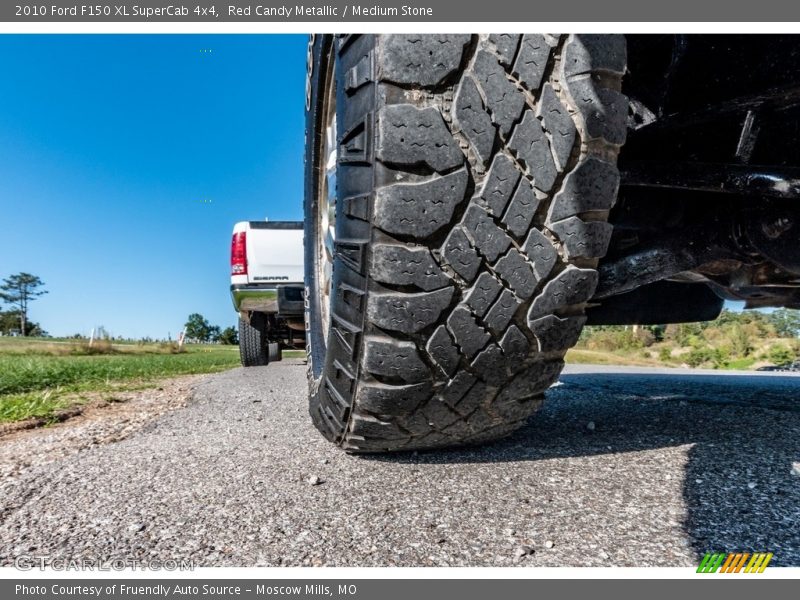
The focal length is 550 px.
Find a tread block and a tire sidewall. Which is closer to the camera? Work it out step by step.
Tread block: at (419, 204), depth: about 38.8 cm
Tire sidewall: at (312, 194), depth: about 71.5 cm
Compare the depths: 38.8 < 71.5
Closer to the camera: tread block
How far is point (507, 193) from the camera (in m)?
0.390
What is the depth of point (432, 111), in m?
0.381
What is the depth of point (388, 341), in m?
0.418
